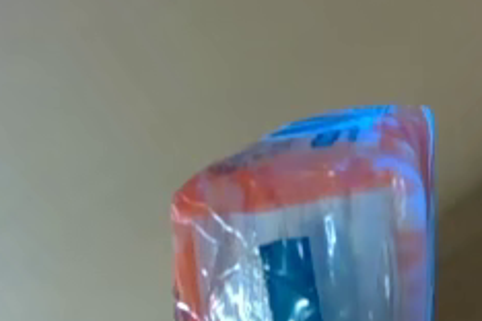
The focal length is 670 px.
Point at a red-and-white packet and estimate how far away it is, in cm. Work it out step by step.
Location: (307, 297)
Edge pixels: (178, 301), (431, 301)
Apparent span = 431 - 178 = 253 px
Physical span ≈ 2.7 cm
Depth = focal length × physical span / apparent span = 670 × 2.7 / 253 = 7.2 cm
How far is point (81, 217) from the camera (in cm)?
37.0
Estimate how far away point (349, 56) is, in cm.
38.4
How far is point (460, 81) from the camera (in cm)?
51.0
